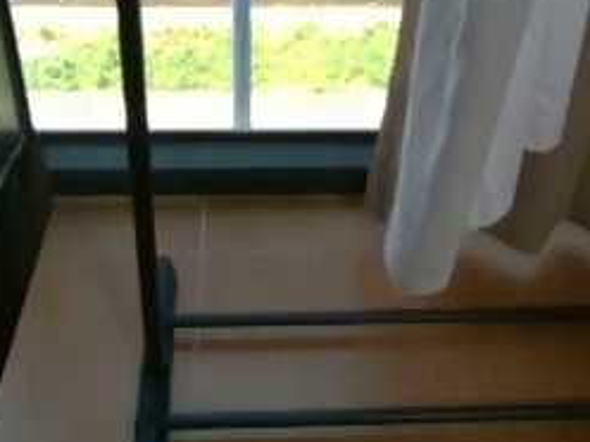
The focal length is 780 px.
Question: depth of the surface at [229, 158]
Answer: Approximately 1.34 m

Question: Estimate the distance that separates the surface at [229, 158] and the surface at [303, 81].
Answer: Approximately 0.19 m

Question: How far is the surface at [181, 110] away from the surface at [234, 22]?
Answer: Approximately 0.20 m

